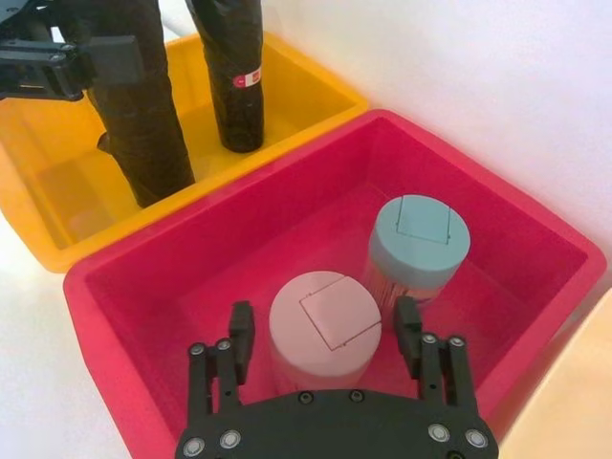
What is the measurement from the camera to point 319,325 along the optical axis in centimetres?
16.0

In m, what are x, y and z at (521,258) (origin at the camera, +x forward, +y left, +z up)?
(0.235, -0.135, -0.018)

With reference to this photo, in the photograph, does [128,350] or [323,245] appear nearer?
[128,350]

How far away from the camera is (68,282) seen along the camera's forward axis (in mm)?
180

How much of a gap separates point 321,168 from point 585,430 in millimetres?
214

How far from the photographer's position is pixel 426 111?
268 millimetres

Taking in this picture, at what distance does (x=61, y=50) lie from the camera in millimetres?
148

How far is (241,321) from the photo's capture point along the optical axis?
0.488ft

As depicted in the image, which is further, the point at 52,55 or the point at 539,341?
the point at 539,341

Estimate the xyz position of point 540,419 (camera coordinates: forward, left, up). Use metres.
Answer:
(0.201, -0.126, -0.103)

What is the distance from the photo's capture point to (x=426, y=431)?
0.093 metres

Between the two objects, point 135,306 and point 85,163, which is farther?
point 85,163

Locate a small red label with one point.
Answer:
(241, 81)

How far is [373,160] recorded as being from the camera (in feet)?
0.971

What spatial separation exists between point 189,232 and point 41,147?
179 mm

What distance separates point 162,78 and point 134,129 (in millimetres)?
34

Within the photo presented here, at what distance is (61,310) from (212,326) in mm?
99

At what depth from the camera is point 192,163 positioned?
0.326 metres
